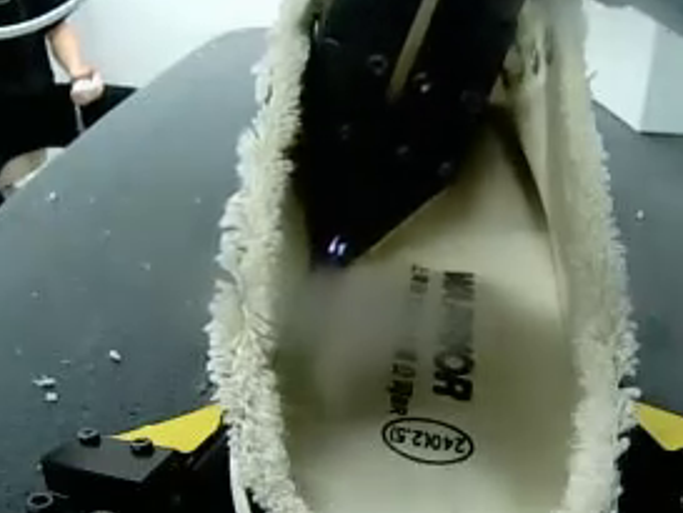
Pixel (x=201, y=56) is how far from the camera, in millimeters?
515 mm

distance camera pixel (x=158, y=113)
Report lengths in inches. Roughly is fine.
14 in

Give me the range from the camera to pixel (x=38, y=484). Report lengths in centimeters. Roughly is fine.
11 cm

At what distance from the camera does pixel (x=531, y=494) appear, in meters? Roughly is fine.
0.08 m

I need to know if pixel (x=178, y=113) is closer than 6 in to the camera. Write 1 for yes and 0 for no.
0

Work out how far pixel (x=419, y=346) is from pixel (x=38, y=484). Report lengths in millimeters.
106 mm

